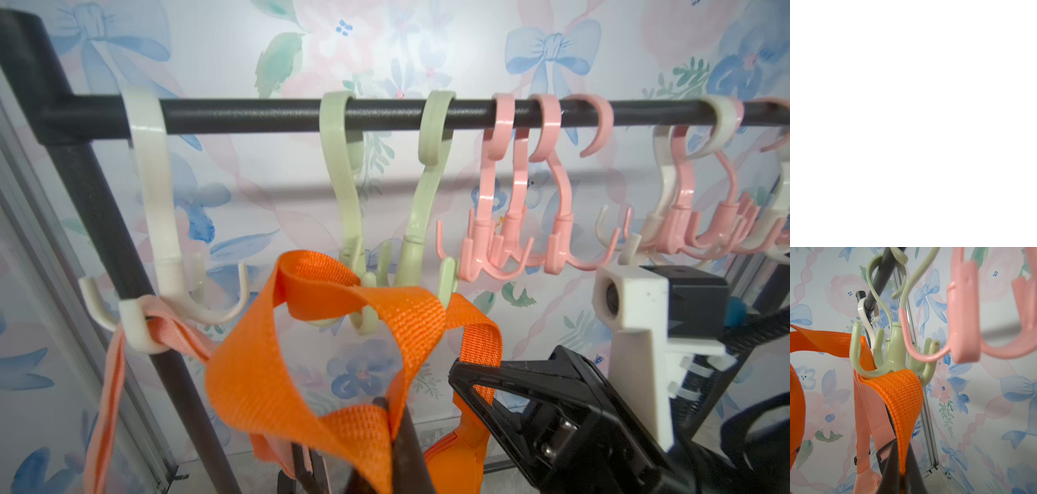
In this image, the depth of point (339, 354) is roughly 51.4 centimetres.
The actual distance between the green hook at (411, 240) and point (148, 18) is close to 37.4 centimetres.
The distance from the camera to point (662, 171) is 22.0 centimetres.
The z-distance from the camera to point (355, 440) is 6.9 centimetres.
